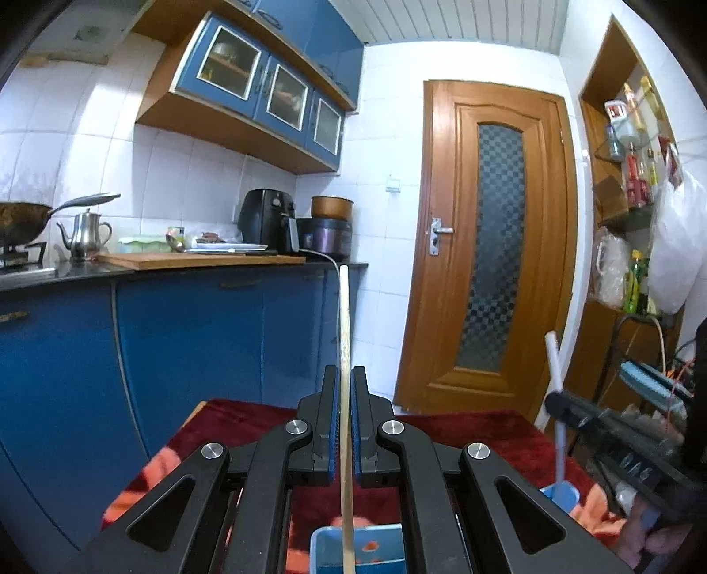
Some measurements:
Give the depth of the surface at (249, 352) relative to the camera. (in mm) roughly 798 mm
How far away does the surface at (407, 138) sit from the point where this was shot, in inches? roughly 50.7 in
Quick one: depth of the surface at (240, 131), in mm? roughly 888 mm
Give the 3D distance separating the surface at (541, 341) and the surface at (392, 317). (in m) roughly 0.824 m
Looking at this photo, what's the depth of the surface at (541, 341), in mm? roughly 1118 mm
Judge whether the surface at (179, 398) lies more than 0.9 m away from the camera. no
